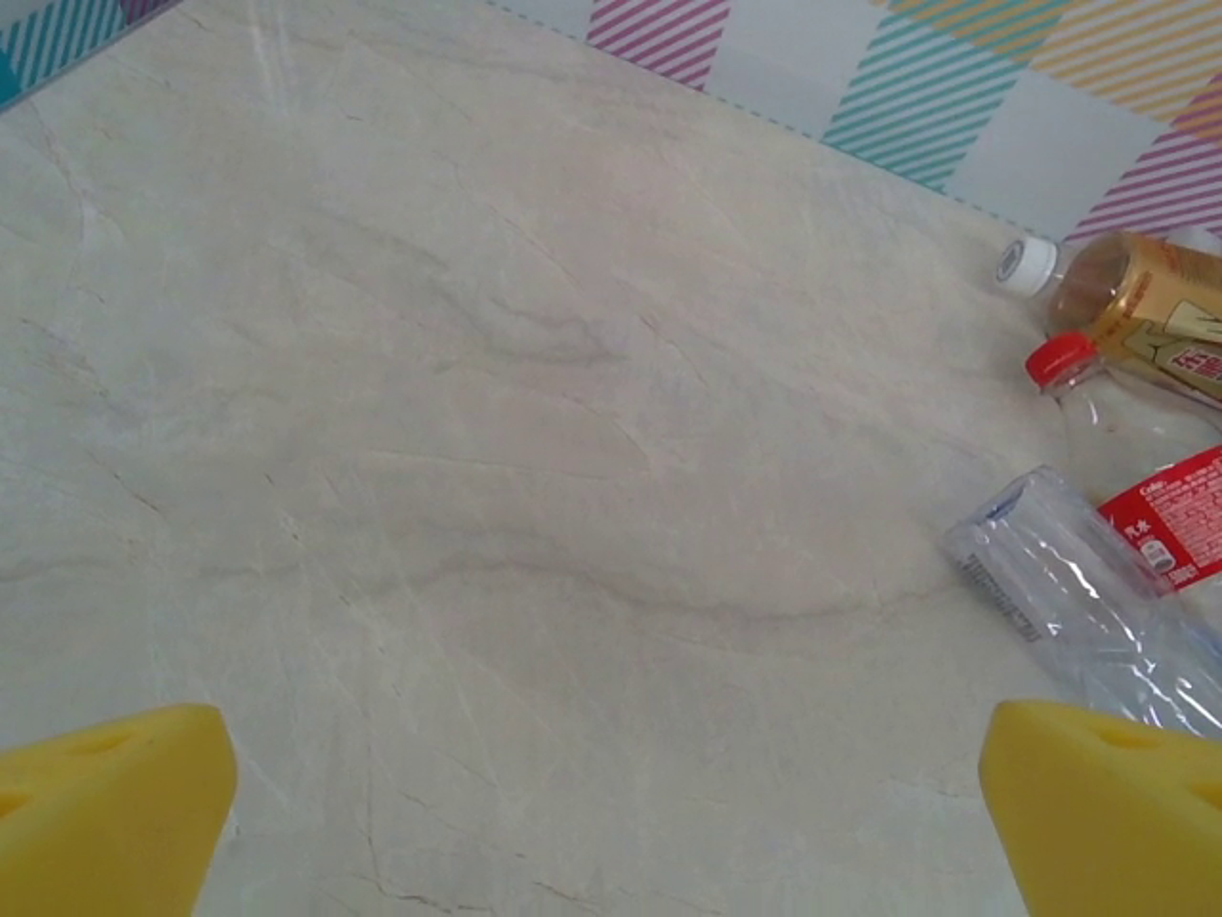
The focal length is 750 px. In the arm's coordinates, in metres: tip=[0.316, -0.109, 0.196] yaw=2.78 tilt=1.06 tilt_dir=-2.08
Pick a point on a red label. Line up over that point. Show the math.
Red label: at (1175, 526)
Where the gripper would land: (472, 872)
Error right in the picture ≈ 0.279 m
Error up in the picture ≈ 0.126 m
Picture right, in the arm's axes = (cos(yaw), sin(yaw)) = (cos(2.78), sin(2.78)) = (-0.935, 0.354)
Picture up, in the arm's axes = (-sin(yaw), cos(yaw)) = (-0.354, -0.935)
Move = error right * picture right + error up * picture up = 0.279 * (-0.935, 0.354) + 0.126 * (-0.354, -0.935) = (-0.305, -0.019) m
Goal = tip + move = (0.316, -0.109) + (-0.305, -0.019) = (0.011, -0.128) m
Length of the move = sqrt((-0.305)^2 + (-0.019)^2) = 0.306 m
Already lined up (within 0.02 m)? 0.306 >= 0.02, so no
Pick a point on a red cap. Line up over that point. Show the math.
Red cap: at (1062, 356)
Where the gripper would land: (472, 872)
Error right in the picture ≈ 0.262 m
Error up in the picture ≈ 0.219 m
Picture right, in the arm's axes = (cos(yaw), sin(yaw)) = (cos(2.78), sin(2.78)) = (-0.935, 0.354)
Picture up, in the arm's axes = (-sin(yaw), cos(yaw)) = (-0.354, -0.935)
Move = error right * picture right + error up * picture up = 0.262 * (-0.935, 0.354) + 0.219 * (-0.354, -0.935) = (-0.322, -0.112) m
Goal = tip + move = (0.316, -0.109) + (-0.322, -0.112) = (-0.006, -0.221) m
Length of the move = sqrt((-0.322)^2 + (-0.112)^2) = 0.341 m
Already lined up (within 0.02 m)? 0.341 >= 0.02, so no
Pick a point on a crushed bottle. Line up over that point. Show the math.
Crushed bottle: at (1079, 593)
Where the gripper would land: (472, 872)
Error right in the picture ≈ 0.227 m
Error up in the picture ≈ 0.095 m
Picture right, in the arm's axes = (cos(yaw), sin(yaw)) = (cos(2.78), sin(2.78)) = (-0.935, 0.354)
Picture up, in the arm's axes = (-sin(yaw), cos(yaw)) = (-0.354, -0.935)
Move = error right * picture right + error up * picture up = 0.227 * (-0.935, 0.354) + 0.095 * (-0.354, -0.935) = (-0.246, -0.008) m
Goal = tip + move = (0.316, -0.109) + (-0.246, -0.008) = (0.070, -0.117) m
Length of the move = sqrt((-0.246)^2 + (-0.008)^2) = 0.246 m
Already lined up (within 0.02 m)? 0.246 >= 0.02, so no
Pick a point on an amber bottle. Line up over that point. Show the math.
Amber bottle: at (1146, 285)
Where the gripper would land: (472, 872)
Error right in the picture ≈ 0.309 m
Error up in the picture ≈ 0.256 m
Picture right, in the arm's axes = (cos(yaw), sin(yaw)) = (cos(2.78), sin(2.78)) = (-0.935, 0.354)
Picture up, in the arm's axes = (-sin(yaw), cos(yaw)) = (-0.354, -0.935)
Move = error right * picture right + error up * picture up = 0.309 * (-0.935, 0.354) + 0.256 * (-0.354, -0.935) = (-0.380, -0.130) m
Goal = tip + move = (0.316, -0.109) + (-0.380, -0.130) = (-0.064, -0.239) m
Length of the move = sqrt((-0.380)^2 + (-0.130)^2) = 0.402 m
Already lined up (within 0.02 m)? 0.402 >= 0.02, so no
